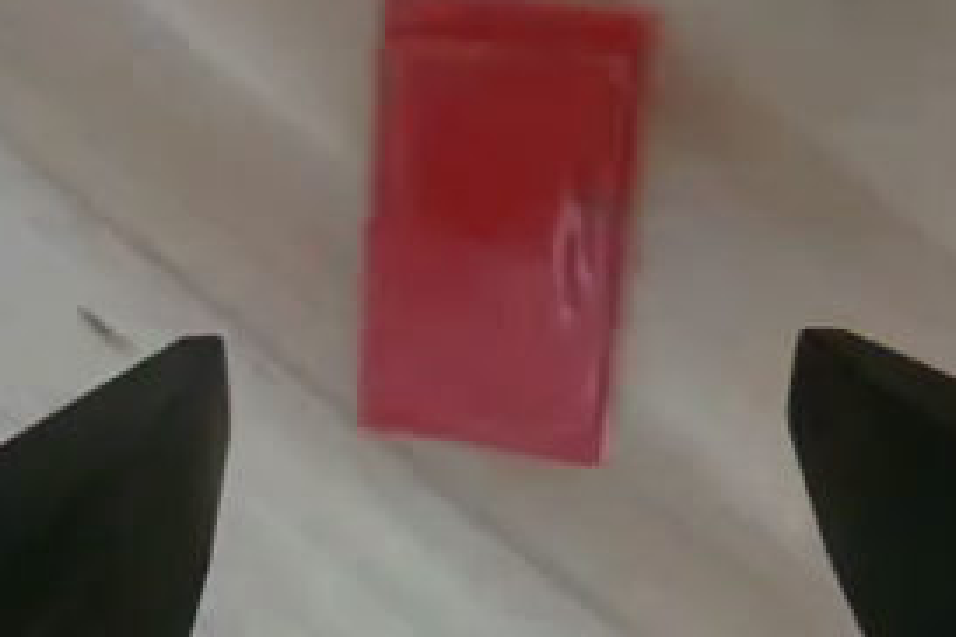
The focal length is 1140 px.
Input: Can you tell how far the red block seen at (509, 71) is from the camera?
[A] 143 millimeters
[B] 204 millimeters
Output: [A]
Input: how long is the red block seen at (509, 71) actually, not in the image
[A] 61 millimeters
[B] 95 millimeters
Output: [A]
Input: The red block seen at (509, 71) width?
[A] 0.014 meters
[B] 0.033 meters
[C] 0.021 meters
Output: [B]
